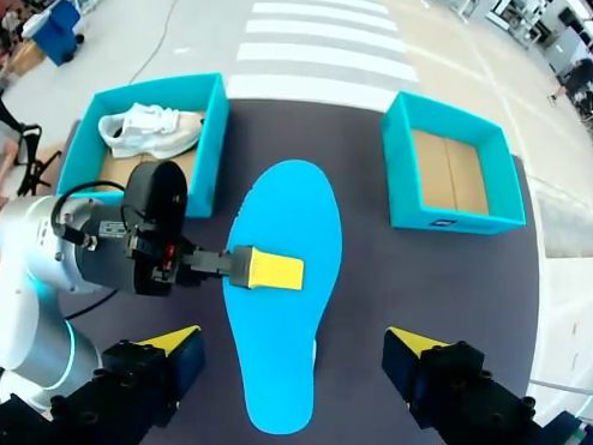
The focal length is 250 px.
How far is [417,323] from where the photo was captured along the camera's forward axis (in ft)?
1.686

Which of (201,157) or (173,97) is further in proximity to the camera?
(173,97)

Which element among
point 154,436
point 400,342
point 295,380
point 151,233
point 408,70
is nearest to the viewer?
point 400,342

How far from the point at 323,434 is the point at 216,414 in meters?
0.253

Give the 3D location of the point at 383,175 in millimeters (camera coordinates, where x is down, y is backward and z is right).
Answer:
(-118, -594, 214)

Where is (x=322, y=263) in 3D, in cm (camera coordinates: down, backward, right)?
(3.0, -18.6, 1.9)

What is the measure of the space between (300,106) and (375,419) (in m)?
0.817

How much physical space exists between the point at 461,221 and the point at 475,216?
4.3 centimetres

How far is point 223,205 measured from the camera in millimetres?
542

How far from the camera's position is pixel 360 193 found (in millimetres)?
577

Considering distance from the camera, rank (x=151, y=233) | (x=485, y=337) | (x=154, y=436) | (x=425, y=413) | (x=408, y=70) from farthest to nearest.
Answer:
(x=408, y=70), (x=485, y=337), (x=154, y=436), (x=151, y=233), (x=425, y=413)

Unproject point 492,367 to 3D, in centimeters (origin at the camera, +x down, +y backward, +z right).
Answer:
(42.2, -49.2, 59.7)

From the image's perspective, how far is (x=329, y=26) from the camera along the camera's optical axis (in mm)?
725

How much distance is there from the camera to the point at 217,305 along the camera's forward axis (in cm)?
49.1

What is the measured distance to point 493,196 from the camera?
583mm

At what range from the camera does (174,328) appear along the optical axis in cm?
46.9

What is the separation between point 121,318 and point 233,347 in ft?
0.926

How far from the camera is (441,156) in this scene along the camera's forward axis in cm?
62.5

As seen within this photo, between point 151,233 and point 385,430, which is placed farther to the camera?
point 385,430

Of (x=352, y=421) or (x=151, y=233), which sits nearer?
(x=151, y=233)

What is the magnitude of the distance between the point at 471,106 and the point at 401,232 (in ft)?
2.061

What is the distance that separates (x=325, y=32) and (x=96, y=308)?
1.098 metres

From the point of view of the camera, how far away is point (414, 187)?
454 mm
